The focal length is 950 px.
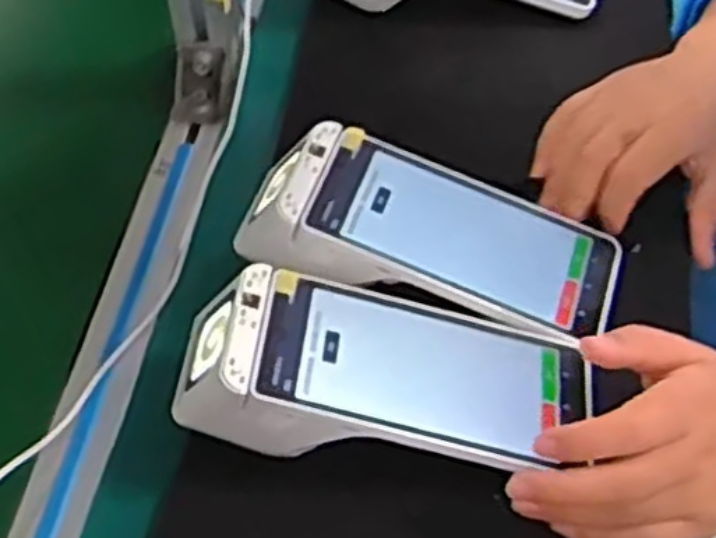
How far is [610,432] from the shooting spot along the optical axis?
416mm

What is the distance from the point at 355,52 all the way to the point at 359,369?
30.9 centimetres

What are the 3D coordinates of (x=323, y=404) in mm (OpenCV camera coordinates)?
(-18, 64, 448)

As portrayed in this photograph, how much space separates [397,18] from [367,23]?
0.069 feet

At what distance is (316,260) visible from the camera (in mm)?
520

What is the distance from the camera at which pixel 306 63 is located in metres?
0.699

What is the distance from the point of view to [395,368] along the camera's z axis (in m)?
0.473

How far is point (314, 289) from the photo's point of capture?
489 millimetres

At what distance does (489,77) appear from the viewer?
678 millimetres

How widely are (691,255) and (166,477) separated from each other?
0.321 m

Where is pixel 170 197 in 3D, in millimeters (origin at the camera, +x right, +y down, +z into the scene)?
(-125, -46, 628)

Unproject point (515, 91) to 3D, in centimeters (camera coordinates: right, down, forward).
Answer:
(10.0, -11.4, 66.6)

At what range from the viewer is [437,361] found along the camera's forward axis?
0.482 m

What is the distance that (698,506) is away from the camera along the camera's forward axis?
0.435 m

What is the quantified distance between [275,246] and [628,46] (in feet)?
1.022

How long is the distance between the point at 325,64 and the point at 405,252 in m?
0.226

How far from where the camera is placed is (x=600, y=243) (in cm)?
55.6
